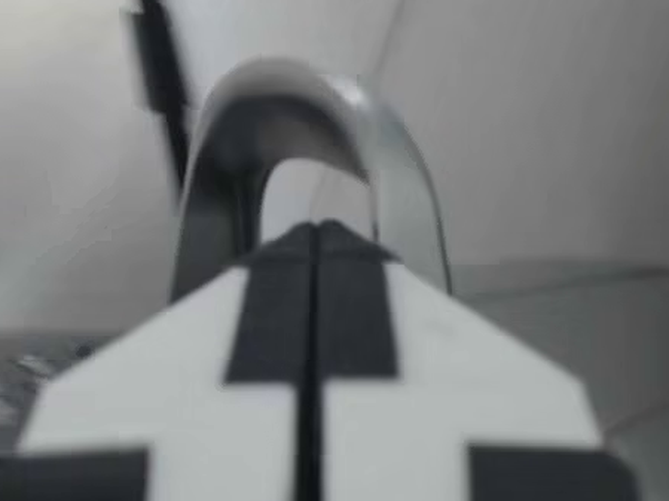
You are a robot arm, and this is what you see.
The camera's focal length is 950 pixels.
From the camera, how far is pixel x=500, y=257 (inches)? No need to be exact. 17in
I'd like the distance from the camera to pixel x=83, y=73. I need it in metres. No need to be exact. 0.73m
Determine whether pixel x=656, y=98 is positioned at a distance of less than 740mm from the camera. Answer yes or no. yes
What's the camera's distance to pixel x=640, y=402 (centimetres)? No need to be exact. 21cm
